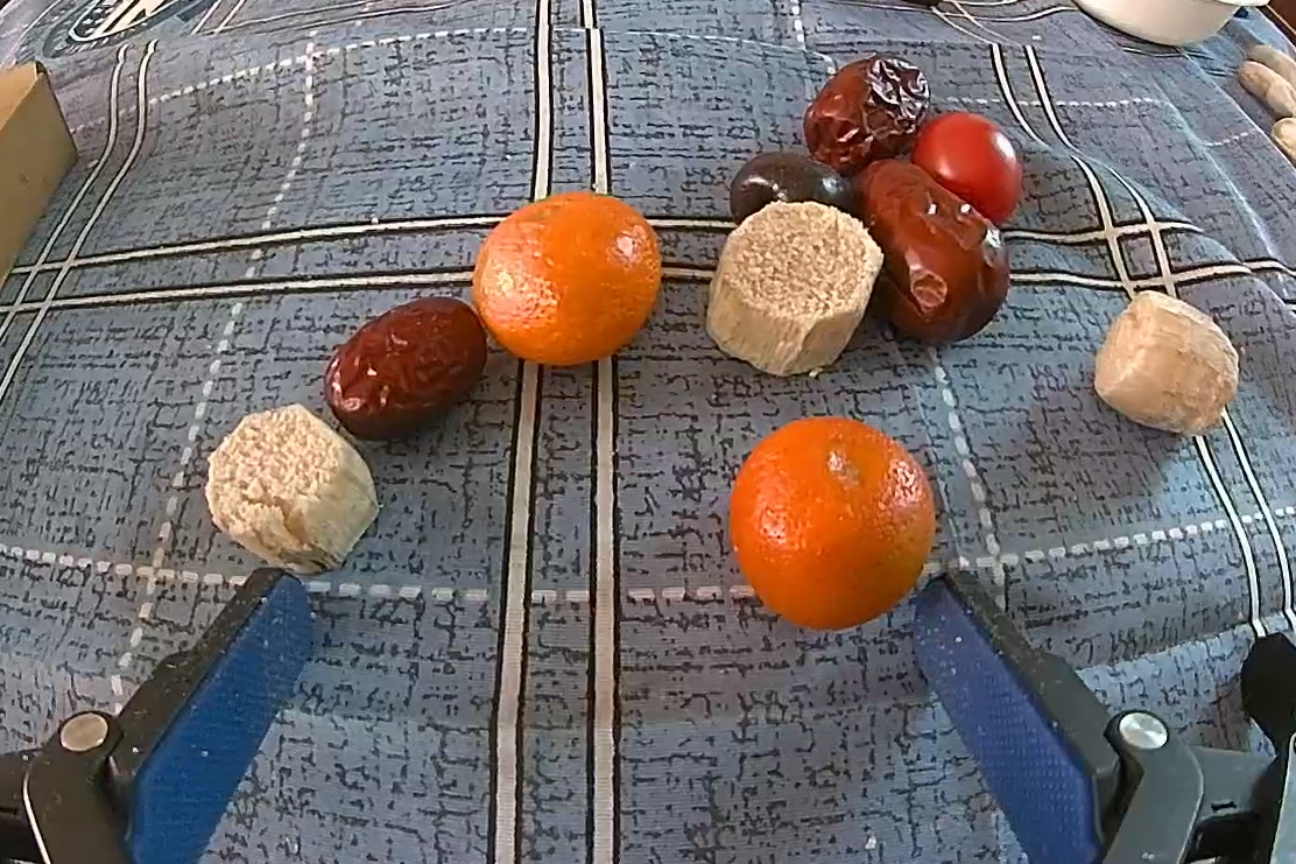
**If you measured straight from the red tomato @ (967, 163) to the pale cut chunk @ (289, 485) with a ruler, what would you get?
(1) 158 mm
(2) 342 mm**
1

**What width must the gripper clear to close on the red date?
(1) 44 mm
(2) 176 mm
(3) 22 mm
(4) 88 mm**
3

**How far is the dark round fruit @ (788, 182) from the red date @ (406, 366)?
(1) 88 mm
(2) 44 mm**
1

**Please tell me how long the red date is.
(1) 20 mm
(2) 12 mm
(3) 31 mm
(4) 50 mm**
3

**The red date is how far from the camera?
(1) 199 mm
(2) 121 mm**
2

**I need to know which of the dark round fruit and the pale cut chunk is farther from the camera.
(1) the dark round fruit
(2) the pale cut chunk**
1

